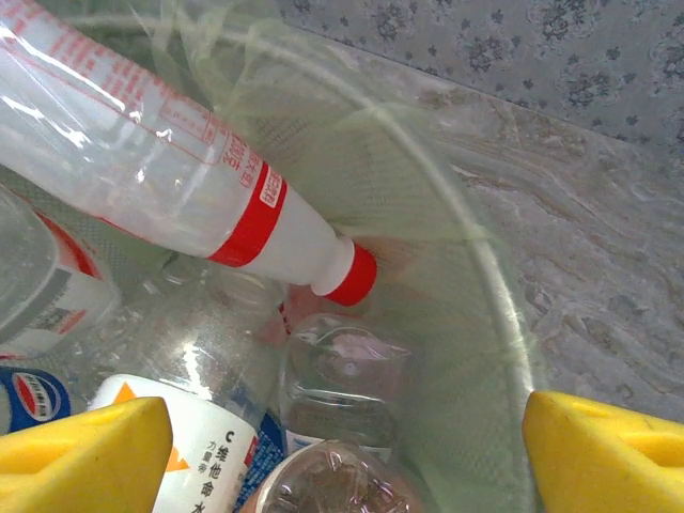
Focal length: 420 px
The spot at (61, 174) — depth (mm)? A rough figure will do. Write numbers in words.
one hundred twenty-eight millimetres
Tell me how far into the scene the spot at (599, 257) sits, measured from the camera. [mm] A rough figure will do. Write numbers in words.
four hundred eight millimetres
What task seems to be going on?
Picking up or dropping off plastic bottles at a bin
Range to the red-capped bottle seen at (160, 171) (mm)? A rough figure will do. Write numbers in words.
one hundred thirty-five millimetres
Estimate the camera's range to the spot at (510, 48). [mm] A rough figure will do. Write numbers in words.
four hundred forty-two millimetres
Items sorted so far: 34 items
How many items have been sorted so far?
So far, 34 items have been sorted.
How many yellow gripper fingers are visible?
Two
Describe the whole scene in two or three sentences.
A round mesh bin with a thin, pale green see-through liner holds several plastic bottles, including a whitish one with a red cap. The bin stands on a grey-brown marble-patterned surface, with a floral-patterned surface behind it. Two yellow gripper fingers show at the bottom corners.
